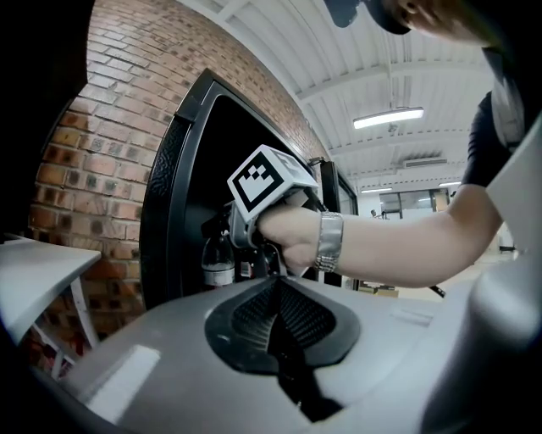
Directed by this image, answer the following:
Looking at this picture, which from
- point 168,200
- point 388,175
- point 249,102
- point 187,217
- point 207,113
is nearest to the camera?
point 168,200

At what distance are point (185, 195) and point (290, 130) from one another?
129.9cm

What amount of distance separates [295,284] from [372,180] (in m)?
5.110

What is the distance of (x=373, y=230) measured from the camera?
0.347 ft

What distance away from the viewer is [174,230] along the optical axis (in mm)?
88

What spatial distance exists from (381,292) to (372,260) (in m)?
1.568

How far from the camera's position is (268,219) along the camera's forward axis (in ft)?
0.461

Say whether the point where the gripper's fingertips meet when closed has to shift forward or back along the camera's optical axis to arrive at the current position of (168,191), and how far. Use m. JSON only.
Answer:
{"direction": "back", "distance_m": 0.025}

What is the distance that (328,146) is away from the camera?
2.664m

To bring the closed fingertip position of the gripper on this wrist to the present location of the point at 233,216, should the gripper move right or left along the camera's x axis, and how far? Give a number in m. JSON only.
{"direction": "left", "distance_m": 0.056}

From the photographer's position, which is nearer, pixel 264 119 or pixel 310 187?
pixel 310 187

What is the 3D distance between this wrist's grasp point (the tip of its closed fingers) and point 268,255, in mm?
51

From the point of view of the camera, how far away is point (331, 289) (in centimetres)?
7.6

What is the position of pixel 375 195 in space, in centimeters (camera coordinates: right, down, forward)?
(381.7, -75.9, 401.9)

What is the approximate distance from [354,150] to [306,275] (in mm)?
3203

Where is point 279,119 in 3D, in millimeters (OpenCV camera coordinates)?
(47, -829, 944)

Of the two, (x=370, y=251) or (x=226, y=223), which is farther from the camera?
(x=226, y=223)

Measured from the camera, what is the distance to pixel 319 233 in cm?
12.2

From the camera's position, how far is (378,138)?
6.870 feet

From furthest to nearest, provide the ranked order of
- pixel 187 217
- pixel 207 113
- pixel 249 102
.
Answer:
1. pixel 187 217
2. pixel 249 102
3. pixel 207 113

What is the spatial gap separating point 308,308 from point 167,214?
123mm

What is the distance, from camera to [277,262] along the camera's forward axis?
0.508 feet

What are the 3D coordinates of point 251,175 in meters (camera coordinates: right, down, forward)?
(-0.025, -0.046, 0.139)

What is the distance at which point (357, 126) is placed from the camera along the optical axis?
1507 millimetres

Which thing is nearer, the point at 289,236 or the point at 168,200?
the point at 168,200

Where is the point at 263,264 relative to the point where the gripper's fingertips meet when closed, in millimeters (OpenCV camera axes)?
(-20, 8, 45)

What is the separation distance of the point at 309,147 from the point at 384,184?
4361 mm
